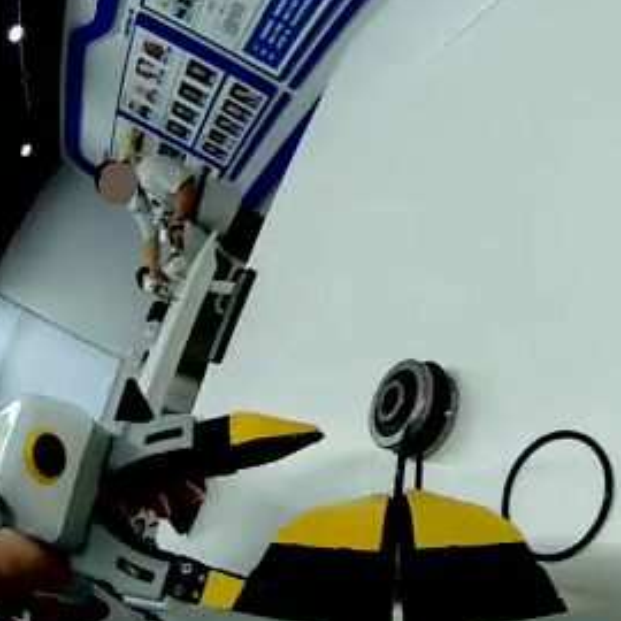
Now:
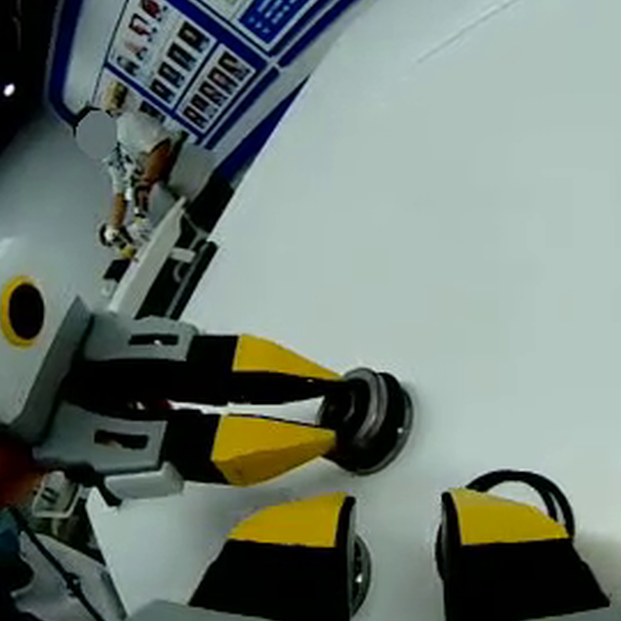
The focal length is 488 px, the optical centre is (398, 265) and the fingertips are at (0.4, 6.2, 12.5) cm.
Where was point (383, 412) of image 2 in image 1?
[431, 398]
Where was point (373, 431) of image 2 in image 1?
[423, 416]
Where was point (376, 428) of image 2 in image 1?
[425, 414]
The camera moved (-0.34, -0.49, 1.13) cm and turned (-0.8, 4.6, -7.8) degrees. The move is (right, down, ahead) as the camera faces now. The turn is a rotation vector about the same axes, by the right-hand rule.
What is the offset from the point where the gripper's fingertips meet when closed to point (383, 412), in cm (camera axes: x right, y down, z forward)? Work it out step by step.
Same point in image 1: (431, 398)
Lens distortion: small
Without the rotation = (431, 398) rotated by (0.8, -4.6, 7.8) degrees = (374, 391)
Shift in y = 391 − 412 = -21 px
Pixels from centre = 391 − 265 = 126 px
Depth = (focal length × move down − pixels from centre × move ahead) ÷ shift = (488 × (-0.49) − 126 × 1.13) ÷ (-21) = (-239.12 − 142.38) ÷ (-21) = -381.5 ÷ (-21) = 18.2 cm
Right of the camera ≈ -0.5 cm
Down from the camera ≈ 5.6 cm
Offset = (right, down, depth) − fingertips = (-0.5, 5.6, 18.2) − (0.4, 6.2, 12.5) = (-0.9, -0.6, 5.7) cm
If I closed now, would that point be between the fingertips? no
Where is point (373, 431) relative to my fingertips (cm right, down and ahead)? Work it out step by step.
Same point in image 1: (423, 416)
Lens distortion: small
Without the rotation = (423, 416) rotated by (0.8, -4.6, 7.8) degrees = (364, 408)
Shift in y = 408 − 431 = -23 px
Pixels from centre = 408 − 265 = 143 px
Depth = (focal length × move down − pixels from centre × move ahead) ÷ shift = (488 × (-0.49) − 143 × 1.13) ÷ (-23) = (-239.12 − 161.59) ÷ (-23) = -400.71 ÷ (-23) = 17.4 cm
Right of the camera ≈ -0.9 cm
Down from the camera ≈ 6.2 cm
Offset = (right, down, depth) − fingertips = (-0.9, 6.2, 17.4) − (0.4, 6.2, 12.5) = (-1.3, 0.0, 4.9) cm
If I closed now, would that point be between the fingertips? no
